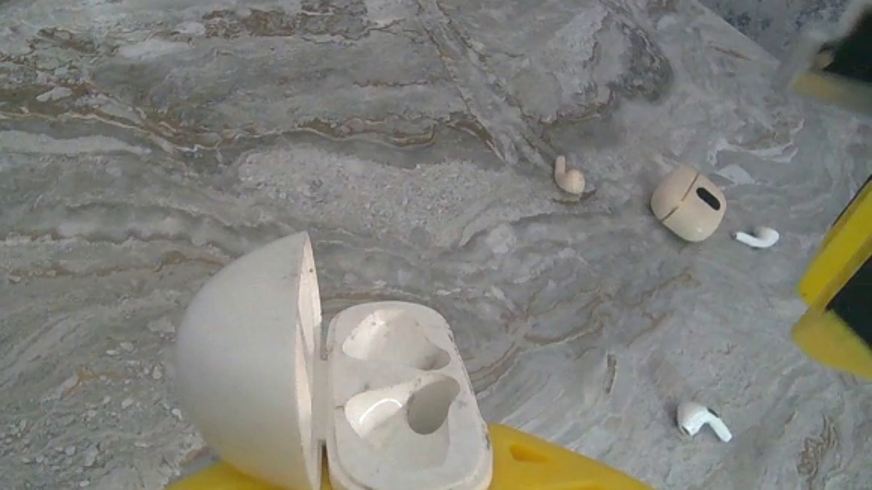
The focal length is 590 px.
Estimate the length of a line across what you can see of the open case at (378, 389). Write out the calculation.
True size ~ 3.1 cm
Endpoints: (282, 488), (445, 323)
Apparent size = sqrt((445 - 282)**2 + (488 - 323)**2) = 232 px
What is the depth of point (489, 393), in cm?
28.0
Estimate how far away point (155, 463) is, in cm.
21.9
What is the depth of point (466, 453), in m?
0.07
